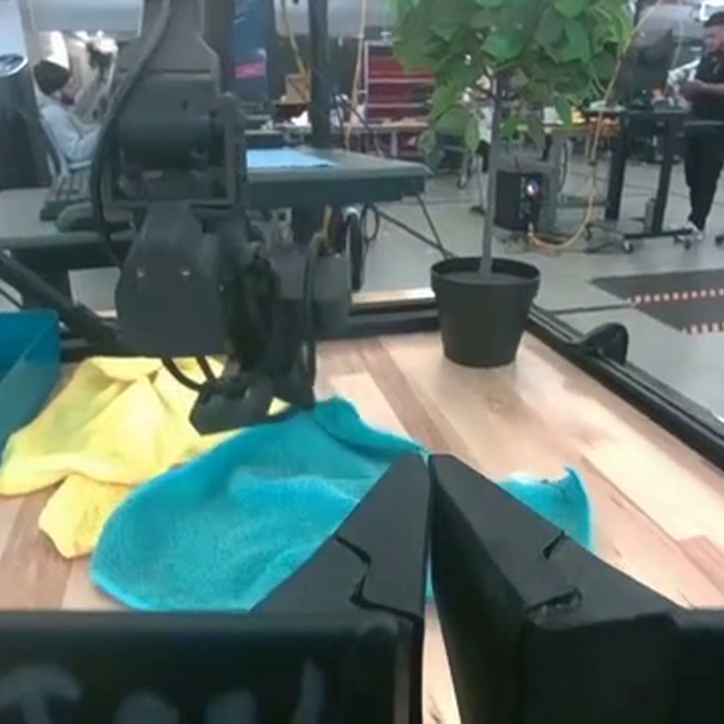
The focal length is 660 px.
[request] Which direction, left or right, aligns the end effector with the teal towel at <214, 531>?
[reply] left
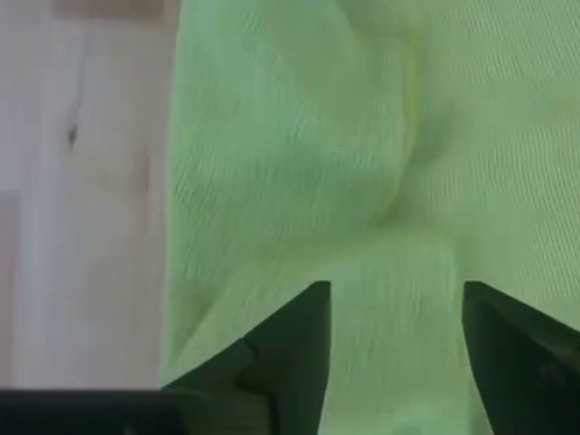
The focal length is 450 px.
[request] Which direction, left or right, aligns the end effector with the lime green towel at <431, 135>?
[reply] right
